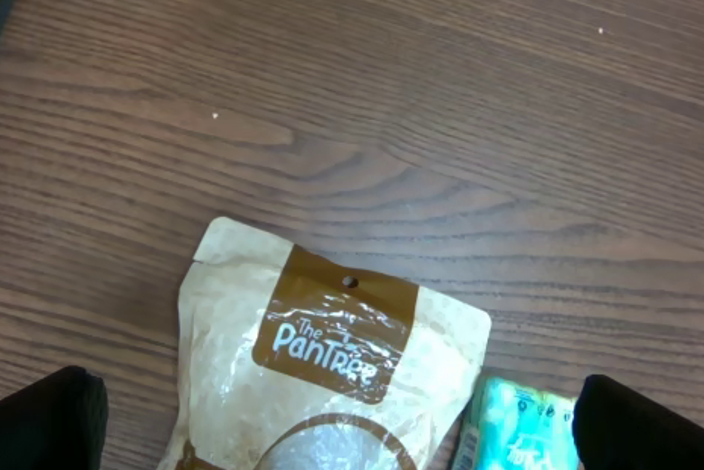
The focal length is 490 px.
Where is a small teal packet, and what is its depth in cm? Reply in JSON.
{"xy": [518, 458], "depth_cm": 23.0}
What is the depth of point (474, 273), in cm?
27.0
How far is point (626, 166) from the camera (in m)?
0.289
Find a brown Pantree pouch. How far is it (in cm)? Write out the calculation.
Position in the image: (332, 352)
Edges: (179, 352), (439, 443)
Span in the image = sqrt((439 - 179)^2 + (443 - 352)^2) = 275 px
Physical span: about 13.3 cm
Depth = focal length * physical span / span in the image = 490 * 13.3 / 275 = 23.7 cm
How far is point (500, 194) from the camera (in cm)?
27.9
